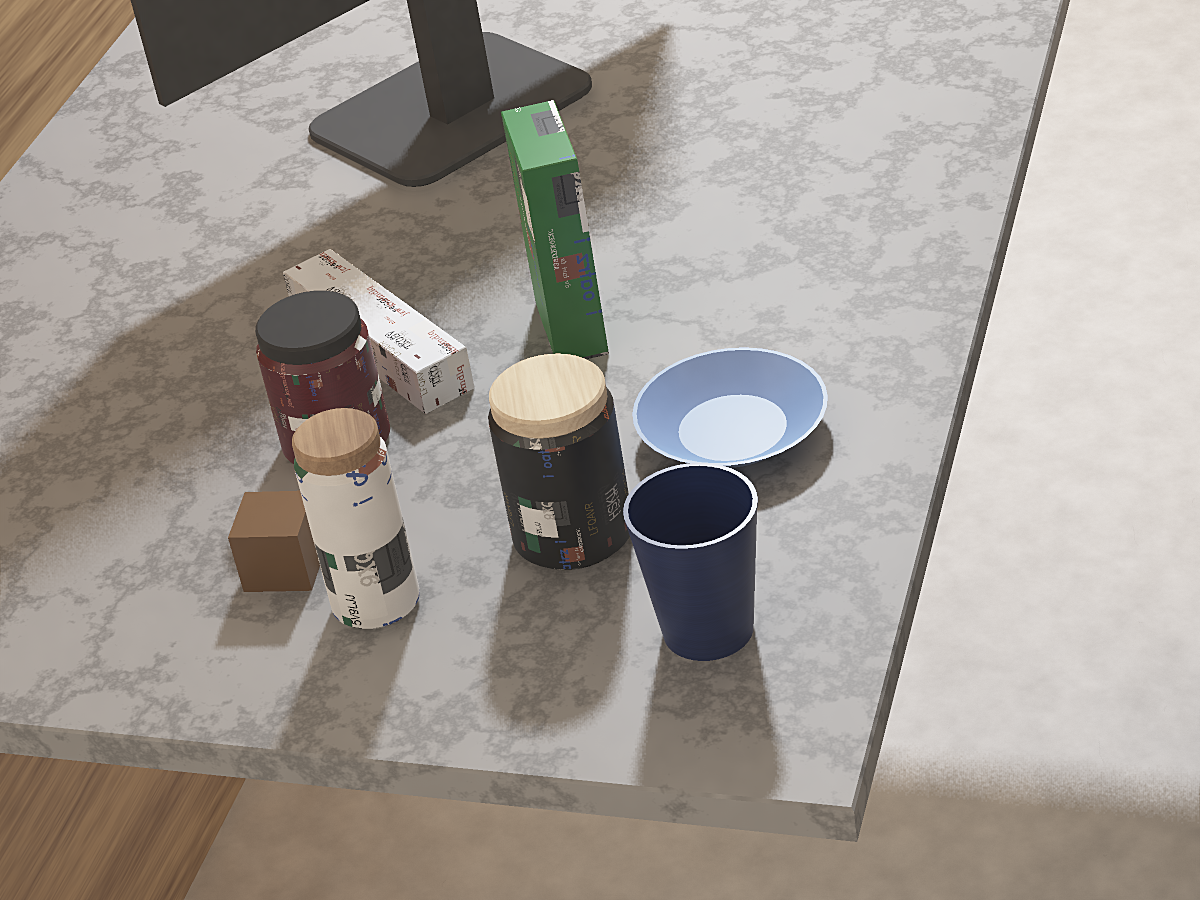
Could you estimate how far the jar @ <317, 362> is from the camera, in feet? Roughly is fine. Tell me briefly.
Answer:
The jar @ <317, 362> has a depth from the camera of 6ft.
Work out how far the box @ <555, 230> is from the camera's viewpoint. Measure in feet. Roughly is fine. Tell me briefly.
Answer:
The box @ <555, 230> lies at roughly 6ft from the camera.
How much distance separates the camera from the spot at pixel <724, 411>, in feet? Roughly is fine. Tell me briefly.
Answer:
Along the camera's viewing axis, the spot at pixel <724, 411> is 6ft out.
